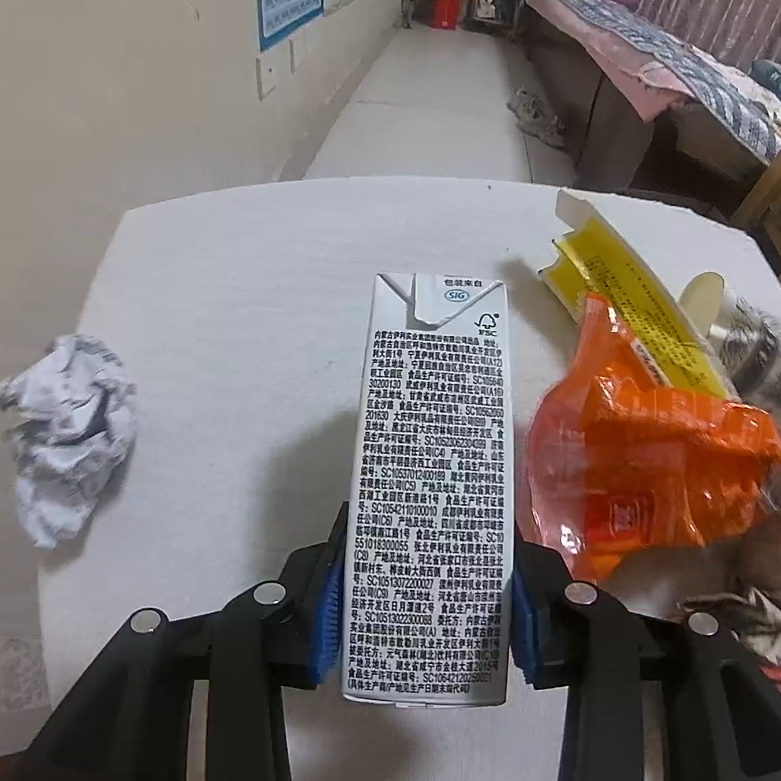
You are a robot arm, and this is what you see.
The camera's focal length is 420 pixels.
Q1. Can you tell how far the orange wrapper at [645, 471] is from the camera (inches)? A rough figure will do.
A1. 5

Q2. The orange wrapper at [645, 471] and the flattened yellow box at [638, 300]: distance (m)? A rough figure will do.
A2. 0.08

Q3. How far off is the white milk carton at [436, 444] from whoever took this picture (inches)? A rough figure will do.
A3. 4

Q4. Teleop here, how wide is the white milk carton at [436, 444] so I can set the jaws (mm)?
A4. 36

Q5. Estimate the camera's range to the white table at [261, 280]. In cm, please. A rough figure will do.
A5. 20

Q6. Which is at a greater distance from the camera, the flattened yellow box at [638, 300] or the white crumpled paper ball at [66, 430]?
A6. flattened yellow box

